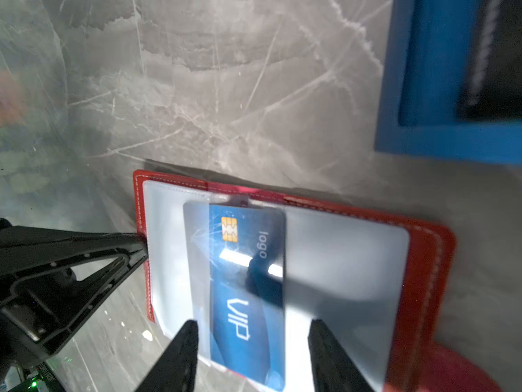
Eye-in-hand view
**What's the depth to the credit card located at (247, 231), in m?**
The credit card located at (247, 231) sits about 0.112 m away.

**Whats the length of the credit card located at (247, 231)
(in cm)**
around 8.9 cm

